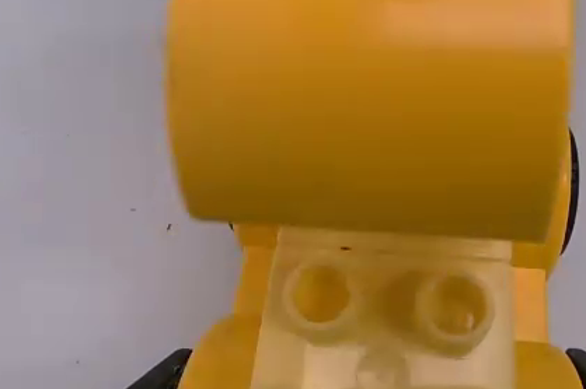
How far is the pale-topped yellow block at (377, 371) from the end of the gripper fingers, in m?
0.033 metres
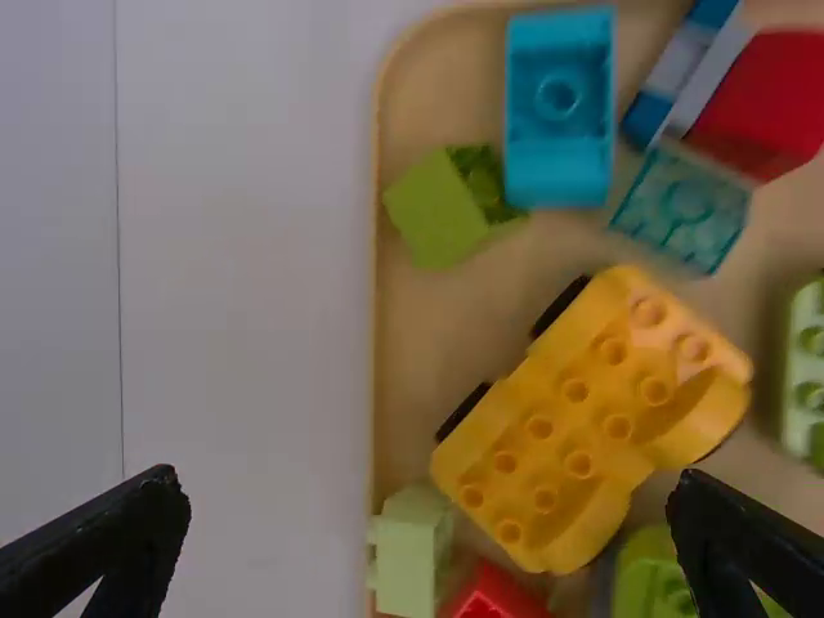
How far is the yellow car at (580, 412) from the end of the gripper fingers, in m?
0.082 metres
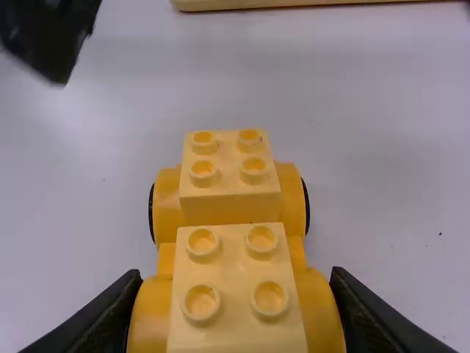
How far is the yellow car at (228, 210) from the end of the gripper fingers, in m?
0.025 metres
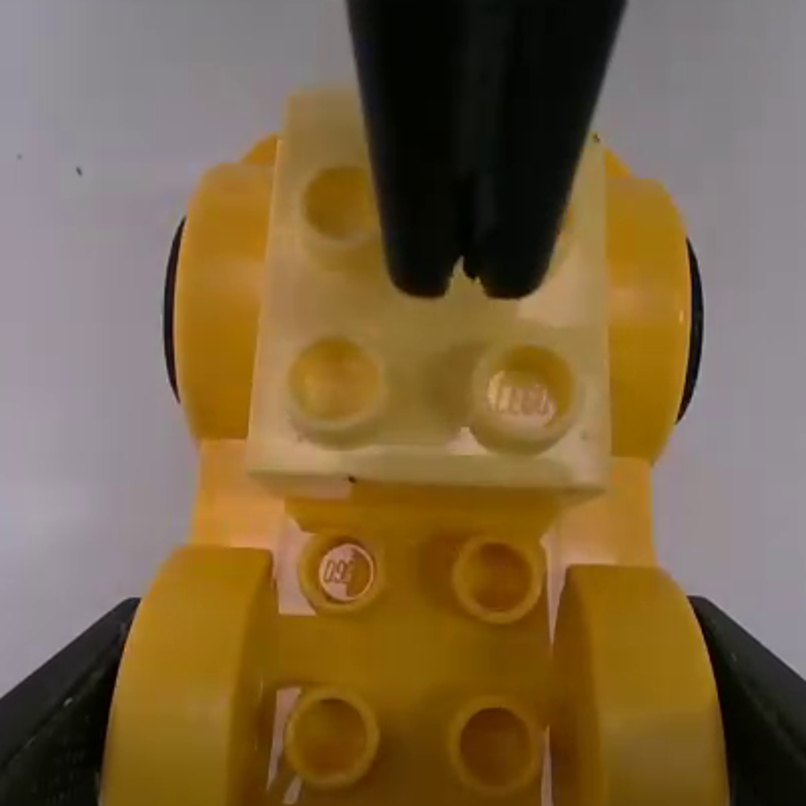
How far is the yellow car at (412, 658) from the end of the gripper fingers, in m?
0.017 metres
